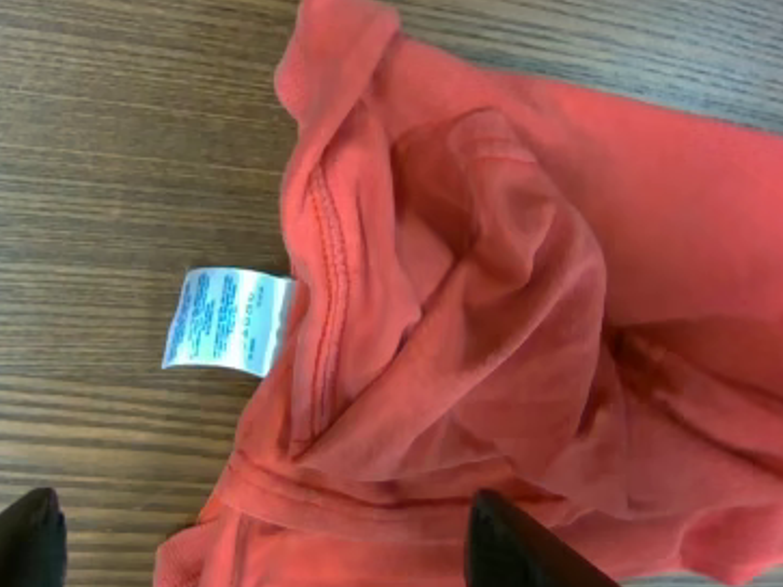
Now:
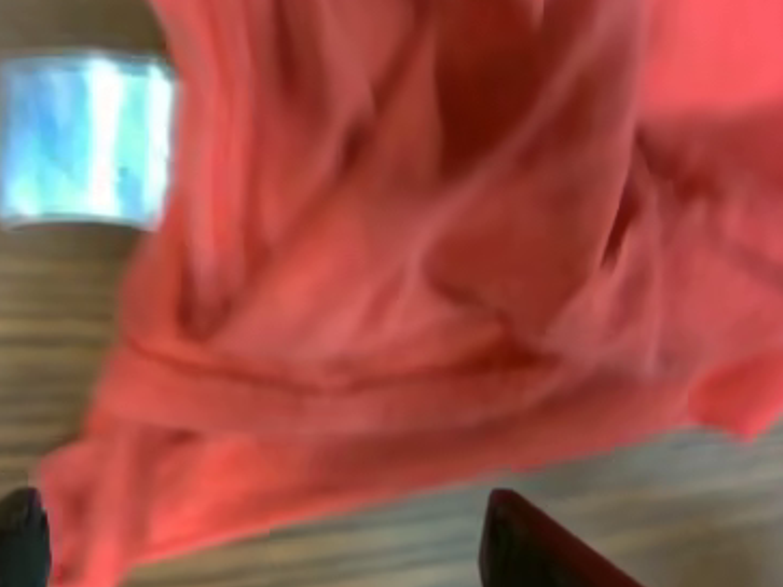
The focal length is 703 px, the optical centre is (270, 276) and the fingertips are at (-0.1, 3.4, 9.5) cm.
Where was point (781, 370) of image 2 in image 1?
[757, 531]
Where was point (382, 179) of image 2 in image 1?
[424, 363]
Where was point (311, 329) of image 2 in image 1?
[371, 459]
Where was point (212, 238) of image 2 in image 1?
[309, 391]
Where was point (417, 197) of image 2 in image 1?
[448, 377]
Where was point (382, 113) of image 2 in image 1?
[426, 320]
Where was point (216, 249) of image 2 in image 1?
[311, 399]
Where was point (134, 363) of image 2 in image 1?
[245, 471]
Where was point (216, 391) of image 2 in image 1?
[300, 498]
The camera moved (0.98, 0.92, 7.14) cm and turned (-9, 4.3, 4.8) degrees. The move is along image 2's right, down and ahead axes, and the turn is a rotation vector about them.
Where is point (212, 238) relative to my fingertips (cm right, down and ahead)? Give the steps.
Same point in image 1: (309, 391)
Lens distortion: small
Without the rotation = (309, 391) rotated by (9, -4.3, -4.8) degrees = (261, 278)
Parallax in x = 261 - 212 = 49 px
Pixels from centre = 261 - 270 = -9 px
Depth = (focal length * move right - pixels from centre * move ahead) / parallax = (703 * 0.98 - (-9) * 7.14) / 49 = (688.94 - (-64.26)) / 49 = 753.2 / 49 = 15.4 cm
Right of the camera = (x - centre x) * depth / focal length = (212 - 270) * 15.4 / 703 = -1.3 cm
Down from the camera = (y - centre y) * depth / focal length = (238 - 276) * 15.4 / 703 = -0.8 cm
Offset = (right, down, depth) - fingertips = (-1.3, -0.8, 15.4) - (-0.1, 3.4, 9.5) = (-1.2, -4.2, 5.9) cm
Between the fingers? no
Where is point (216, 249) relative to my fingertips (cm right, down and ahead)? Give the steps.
Same point in image 1: (311, 399)
Lens distortion: small
Without the rotation = (311, 399) rotated by (9, -4.3, -4.8) degrees = (263, 286)
Parallax in x = 263 - 216 = 47 px
Pixels from centre = 263 - 270 = -7 px
Depth = (focal length * move right - pixels from centre * move ahead) / parallax = (703 * 0.98 - (-7) * 7.14) / 47 = (688.94 - (-49.98)) / 47 = 738.92 / 47 = 15.7 cm
Right of the camera = (x - centre x) * depth / focal length = (216 - 270) * 15.7 / 703 = -1.2 cm
Down from the camera = (y - centre y) * depth / focal length = (249 - 276) * 15.7 / 703 = -0.6 cm
Offset = (right, down, depth) - fingertips = (-1.2, -0.6, 15.7) - (-0.1, 3.4, 9.5) = (-1.1, -4.0, 6.2) cm
Between the fingers? no
